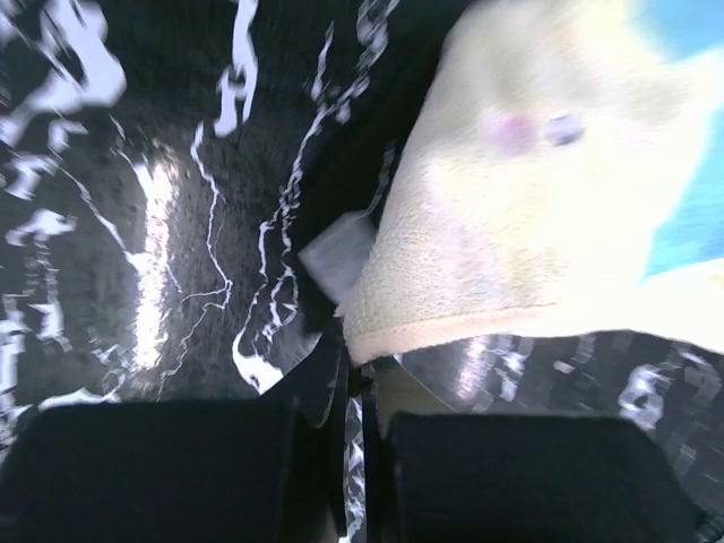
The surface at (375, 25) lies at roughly 170mm from the camera.
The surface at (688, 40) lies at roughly 141mm from the camera.
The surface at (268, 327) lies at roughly 195mm from the camera.
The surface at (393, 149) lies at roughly 185mm from the camera.
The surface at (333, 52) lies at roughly 170mm from the camera.
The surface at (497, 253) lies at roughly 132mm from the camera.
